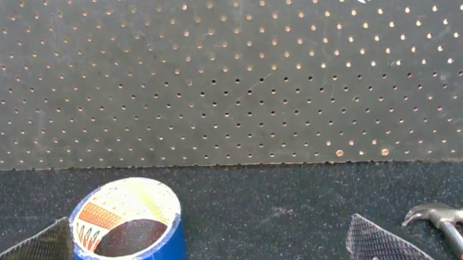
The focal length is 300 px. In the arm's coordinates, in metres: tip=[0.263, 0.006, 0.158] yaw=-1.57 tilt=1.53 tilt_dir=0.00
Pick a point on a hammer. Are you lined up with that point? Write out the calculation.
Hammer: at (451, 224)
Spot straight below the gripper: below the picture
Error right in the picture ≈ 0.199 m
Error up in the picture ≈ 0.114 m
Picture right, in the arm's axes = (cos(yaw), sin(yaw)) = (cos(-1.57), sin(-1.57)) = (0.001, -1.000)
Picture up, in the arm's axes = (-sin(yaw), cos(yaw)) = (1.000, 0.001)
Move = error right * picture right + error up * picture up = 0.199 * (0.001, -1.000) + 0.114 * (1.000, 0.001) = (0.114, -0.199) m
Target = tip + move = (0.263, 0.006) + (0.114, -0.199) = (0.377, -0.193) m
Length of the move = sqrt(0.114^2 + (-0.199)^2) = 0.229 m
Lined up (within 0.02 m)? 0.229 >= 0.02, so no
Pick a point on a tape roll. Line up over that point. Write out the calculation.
Tape roll: at (129, 230)
Spot straight below the gripper: below the picture
Error right in the picture ≈ -0.089 m
Error up in the picture ≈ 0.130 m
Picture right, in the arm's axes = (cos(yaw), sin(yaw)) = (cos(-1.57), sin(-1.57)) = (0.001, -1.000)
Picture up, in the arm's axes = (-sin(yaw), cos(yaw)) = (1.000, 0.001)
Move = error right * picture right + error up * picture up = -0.089 * (0.001, -1.000) + 0.130 * (1.000, 0.001) = (0.130, 0.089) m
Target = tip + move = (0.263, 0.006) + (0.130, 0.089) = (0.393, 0.095) m
Length of the move = sqrt(0.130^2 + 0.089^2) = 0.158 m
Already lined up (within 0.02 m)? 0.158 >= 0.02, so no
